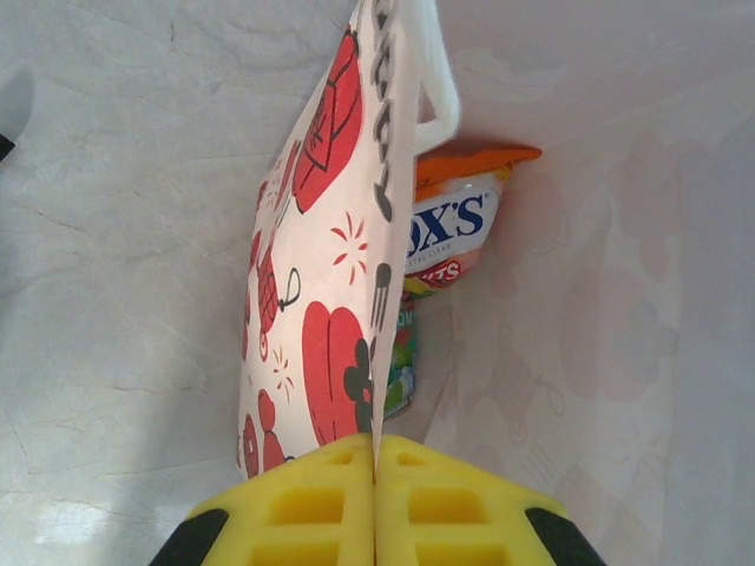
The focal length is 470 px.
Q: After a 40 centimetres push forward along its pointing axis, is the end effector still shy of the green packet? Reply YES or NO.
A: NO.
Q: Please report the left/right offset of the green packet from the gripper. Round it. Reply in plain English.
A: About 2 centimetres right.
